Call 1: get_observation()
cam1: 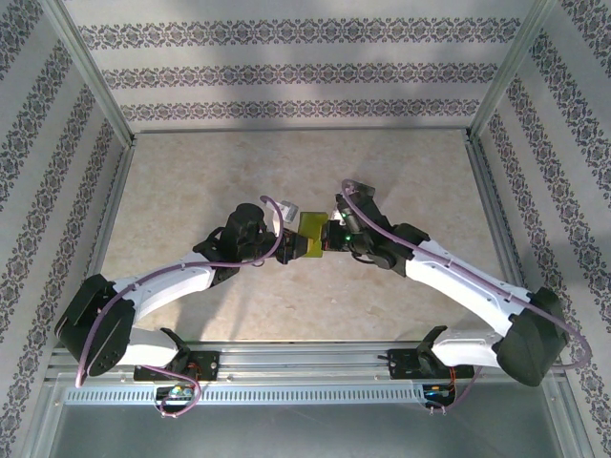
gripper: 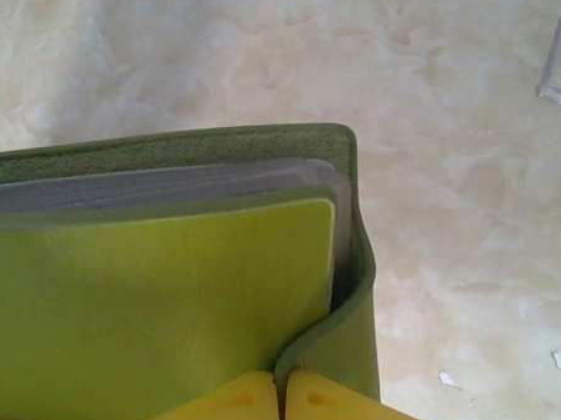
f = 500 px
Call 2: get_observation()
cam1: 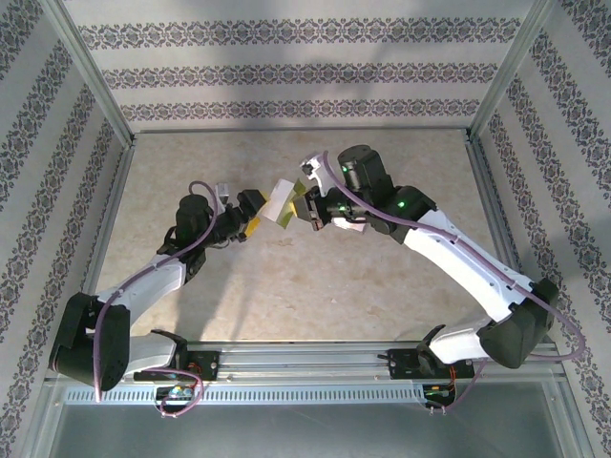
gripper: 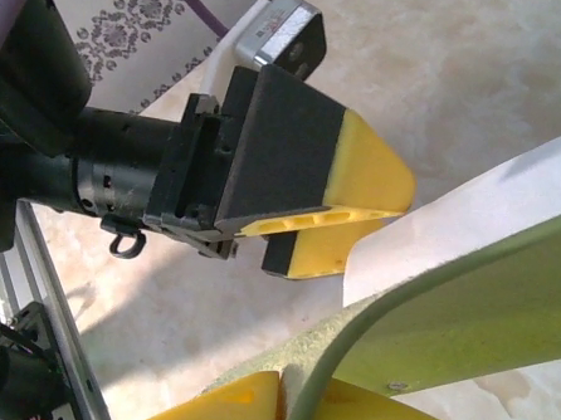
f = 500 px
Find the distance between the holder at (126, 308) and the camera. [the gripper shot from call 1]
~80 mm.

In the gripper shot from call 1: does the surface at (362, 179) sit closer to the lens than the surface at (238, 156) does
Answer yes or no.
No.

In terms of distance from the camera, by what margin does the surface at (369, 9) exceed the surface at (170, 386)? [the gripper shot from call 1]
~206 mm.

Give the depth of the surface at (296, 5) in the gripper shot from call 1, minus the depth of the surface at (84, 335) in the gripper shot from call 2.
-180 mm.

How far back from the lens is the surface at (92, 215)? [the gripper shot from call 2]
~245 mm.

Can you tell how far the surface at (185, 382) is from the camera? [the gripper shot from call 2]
~432 mm.

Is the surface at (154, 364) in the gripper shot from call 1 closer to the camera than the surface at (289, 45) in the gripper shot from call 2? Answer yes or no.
Yes.

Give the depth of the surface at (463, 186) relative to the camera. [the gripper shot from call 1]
~252 mm.

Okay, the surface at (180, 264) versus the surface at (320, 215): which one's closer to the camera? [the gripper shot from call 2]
The surface at (320, 215).

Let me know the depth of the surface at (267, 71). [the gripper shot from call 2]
~172 mm.

